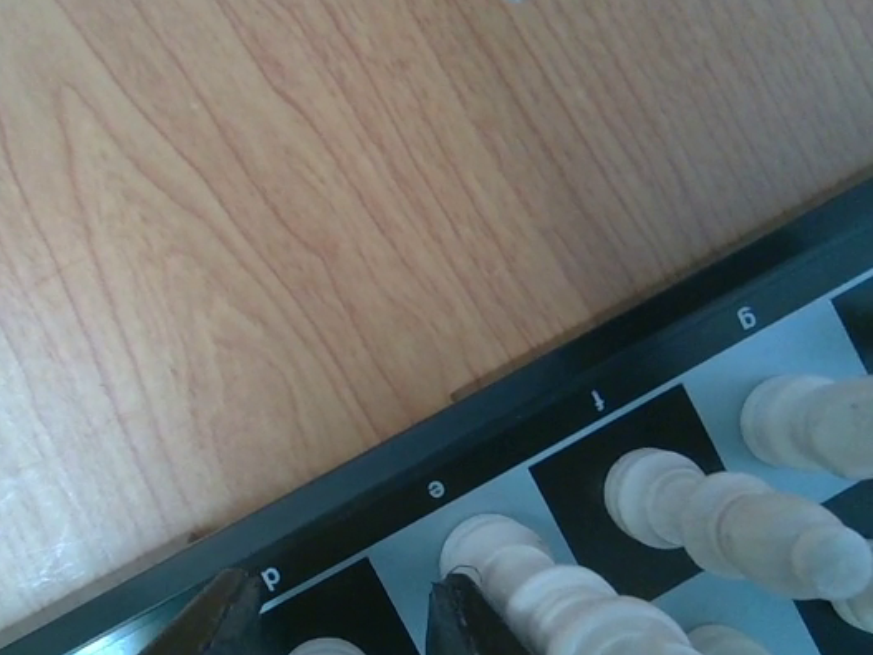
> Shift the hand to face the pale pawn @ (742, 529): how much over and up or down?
Right 4.9 centimetres, then up 2.0 centimetres.
